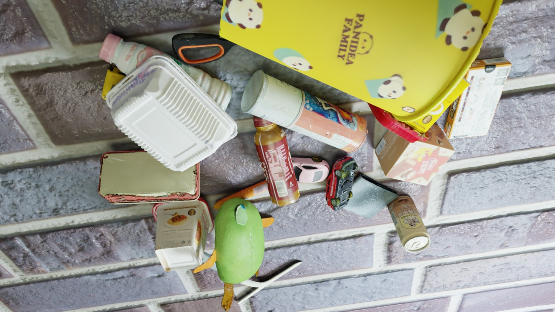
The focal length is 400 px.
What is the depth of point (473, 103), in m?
0.70
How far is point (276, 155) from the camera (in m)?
0.69
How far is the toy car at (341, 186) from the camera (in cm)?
80.2
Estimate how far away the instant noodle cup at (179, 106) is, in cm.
59.5
